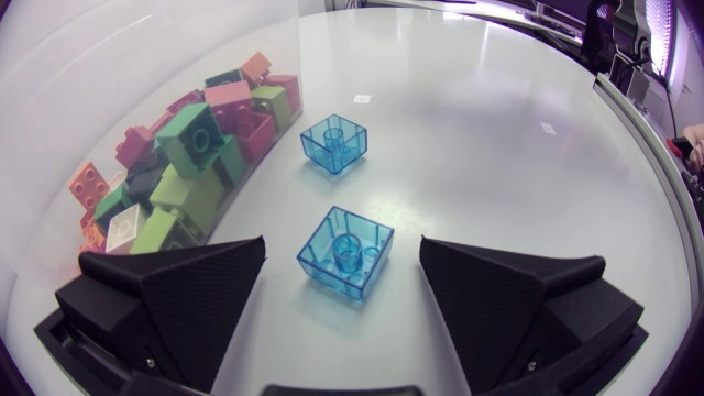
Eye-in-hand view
lens-to-spot at pixel (484, 177) distance:
150 mm.
more distant of the spot at pixel (487, 94) / the spot at pixel (290, 275):
The spot at pixel (487, 94).
the spot at pixel (245, 18) range from camera:
114 mm.
the spot at pixel (288, 238) depth (from camera):
133 mm.
lens-to-spot at pixel (441, 232) distance:
126 mm.
